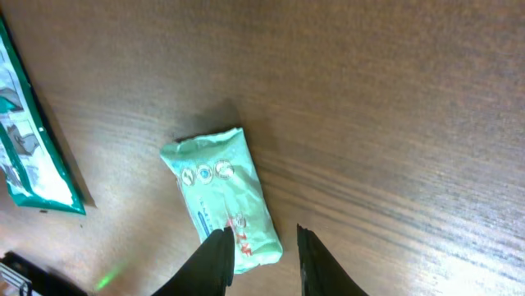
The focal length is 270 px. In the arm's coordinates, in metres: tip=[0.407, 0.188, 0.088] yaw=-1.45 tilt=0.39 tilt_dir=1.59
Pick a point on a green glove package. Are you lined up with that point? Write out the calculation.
Green glove package: at (208, 160)
Where the gripper would land: (314, 150)
Offset right in the image: about -0.066 m
Offset up in the image: about -0.008 m
Image right, in the arm's axes = (cos(yaw), sin(yaw)) = (cos(-1.45), sin(-1.45)) = (0.121, -0.993)
Image up, in the arm's axes = (-sin(yaw), cos(yaw)) = (0.993, 0.121)
Move = offset right * image right + offset up * image up = -0.066 * (0.121, -0.993) + (-0.008) * (0.993, 0.121) = (-0.016, 0.065) m
Target = tip + move = (0.407, 0.188) + (-0.016, 0.065) = (0.391, 0.253) m
Length of the move = sqrt((-0.016)^2 + 0.065^2) = 0.067 m
Lined up (within 0.02 m)? 0.067 >= 0.02, so no
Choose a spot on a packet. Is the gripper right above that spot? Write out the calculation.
Packet: at (41, 188)
Where the gripper would land: (314, 150)
Offset right in the image: about -0.312 m
Offset up in the image: about -0.095 m
Image right, in the arm's axes = (cos(yaw), sin(yaw)) = (cos(-1.45), sin(-1.45)) = (0.121, -0.993)
Image up, in the arm's axes = (-sin(yaw), cos(yaw)) = (0.993, 0.121)
Move = offset right * image right + offset up * image up = -0.312 * (0.121, -0.993) + (-0.095) * (0.993, 0.121) = (-0.132, 0.298) m
Target = tip + move = (0.407, 0.188) + (-0.132, 0.298) = (0.275, 0.486) m
Length of the move = sqrt((-0.132)^2 + 0.298^2) = 0.326 m
Lined up (within 0.02 m)? 0.326 >= 0.02, so no
